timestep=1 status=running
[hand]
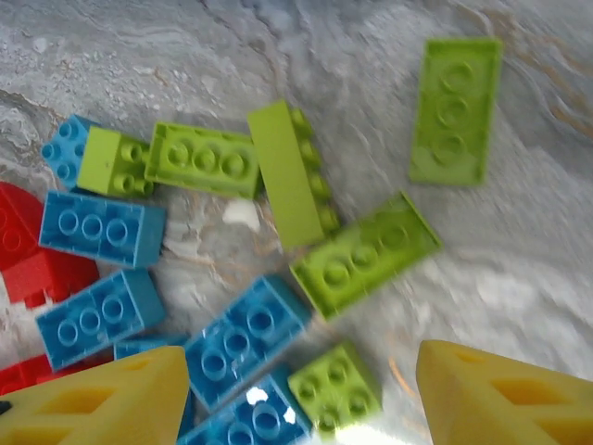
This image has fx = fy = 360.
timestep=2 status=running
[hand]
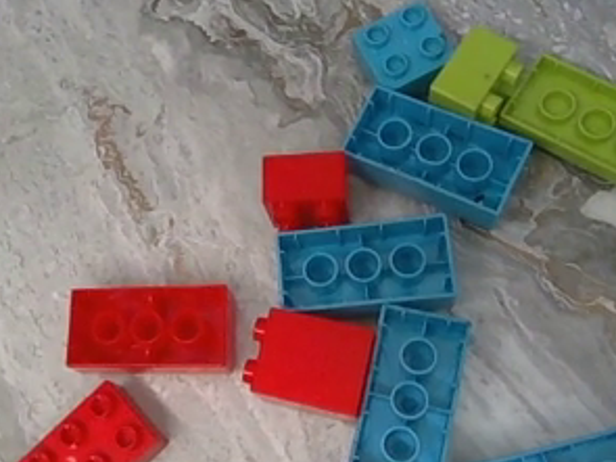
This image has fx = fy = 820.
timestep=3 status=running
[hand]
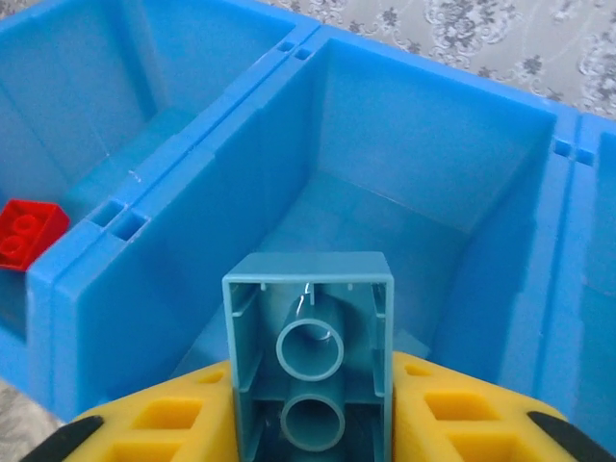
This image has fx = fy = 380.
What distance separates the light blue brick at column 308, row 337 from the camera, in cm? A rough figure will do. 8 centimetres
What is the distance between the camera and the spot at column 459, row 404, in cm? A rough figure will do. 7 centimetres
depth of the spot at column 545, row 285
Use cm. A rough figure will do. 14 centimetres
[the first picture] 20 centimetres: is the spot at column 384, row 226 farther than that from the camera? nope
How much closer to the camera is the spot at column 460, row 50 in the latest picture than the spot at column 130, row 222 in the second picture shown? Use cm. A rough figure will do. 5 centimetres
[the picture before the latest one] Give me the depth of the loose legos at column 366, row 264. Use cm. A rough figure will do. 32 centimetres
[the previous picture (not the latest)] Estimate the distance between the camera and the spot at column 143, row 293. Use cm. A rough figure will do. 32 centimetres
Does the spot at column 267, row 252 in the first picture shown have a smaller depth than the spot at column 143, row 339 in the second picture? yep
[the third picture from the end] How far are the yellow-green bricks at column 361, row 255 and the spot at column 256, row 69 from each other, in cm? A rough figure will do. 11 centimetres
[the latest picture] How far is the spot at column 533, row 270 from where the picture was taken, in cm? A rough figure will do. 14 centimetres
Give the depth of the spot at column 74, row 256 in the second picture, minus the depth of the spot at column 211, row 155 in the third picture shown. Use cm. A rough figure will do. 19 centimetres
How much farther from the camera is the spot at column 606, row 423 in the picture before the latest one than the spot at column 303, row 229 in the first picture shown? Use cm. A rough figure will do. 15 centimetres
